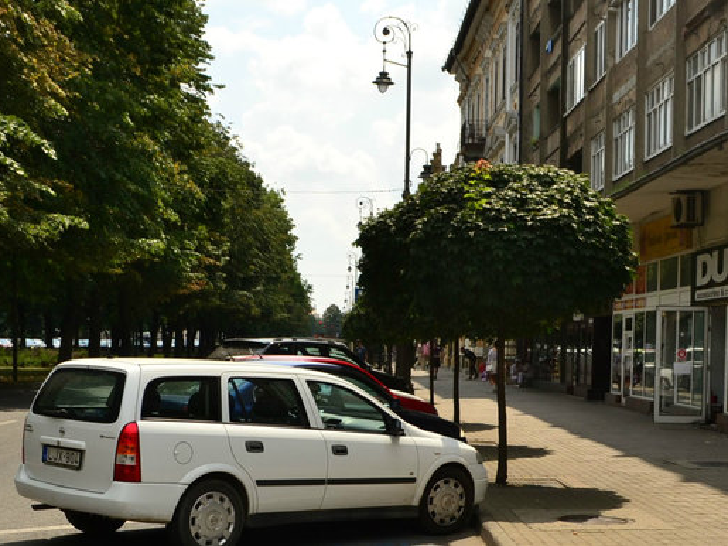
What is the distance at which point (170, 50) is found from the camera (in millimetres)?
32237

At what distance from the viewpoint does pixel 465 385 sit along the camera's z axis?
44.1 metres

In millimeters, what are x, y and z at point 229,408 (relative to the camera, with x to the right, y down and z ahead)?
(-1014, 1022, 8897)

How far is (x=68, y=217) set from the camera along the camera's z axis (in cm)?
2702

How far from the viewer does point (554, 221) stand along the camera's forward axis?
40.8ft

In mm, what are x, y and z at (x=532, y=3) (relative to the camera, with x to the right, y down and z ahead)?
(5704, -9190, 41090)

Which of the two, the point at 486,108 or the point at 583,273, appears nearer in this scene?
the point at 583,273

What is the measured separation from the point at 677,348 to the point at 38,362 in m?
37.4

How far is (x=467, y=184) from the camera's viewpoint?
517 inches

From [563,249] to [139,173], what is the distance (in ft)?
60.5

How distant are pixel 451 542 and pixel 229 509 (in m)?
2.24

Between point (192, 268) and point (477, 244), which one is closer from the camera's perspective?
point (477, 244)

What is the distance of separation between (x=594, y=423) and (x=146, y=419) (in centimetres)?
1621

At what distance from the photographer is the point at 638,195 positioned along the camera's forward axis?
2296 centimetres

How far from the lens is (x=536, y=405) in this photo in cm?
2970

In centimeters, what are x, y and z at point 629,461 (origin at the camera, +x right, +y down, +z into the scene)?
(348, 249, 1598)

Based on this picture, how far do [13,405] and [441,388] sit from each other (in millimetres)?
18830

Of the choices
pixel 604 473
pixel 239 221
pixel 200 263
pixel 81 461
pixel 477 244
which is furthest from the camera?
pixel 239 221

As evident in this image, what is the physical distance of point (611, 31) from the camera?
97.4 ft

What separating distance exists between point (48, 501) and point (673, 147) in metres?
17.9

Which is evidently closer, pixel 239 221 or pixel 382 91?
pixel 382 91

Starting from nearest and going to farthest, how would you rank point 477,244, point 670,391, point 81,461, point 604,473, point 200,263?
point 81,461
point 477,244
point 604,473
point 670,391
point 200,263

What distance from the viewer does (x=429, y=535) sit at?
10.3 metres
